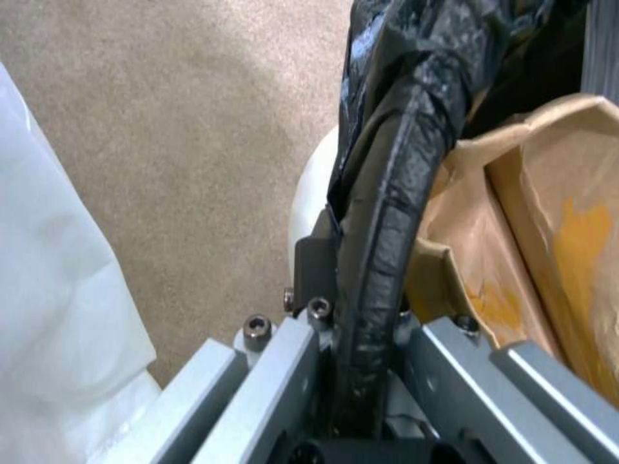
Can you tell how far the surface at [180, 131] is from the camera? ~556 millimetres.
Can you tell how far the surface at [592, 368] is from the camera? ~115 millimetres.
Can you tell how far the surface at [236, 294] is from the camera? ~483 millimetres.
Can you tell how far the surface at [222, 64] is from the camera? ~656 millimetres.
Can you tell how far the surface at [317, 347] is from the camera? ~84 millimetres.
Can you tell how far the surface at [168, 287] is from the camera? ~450 millimetres.
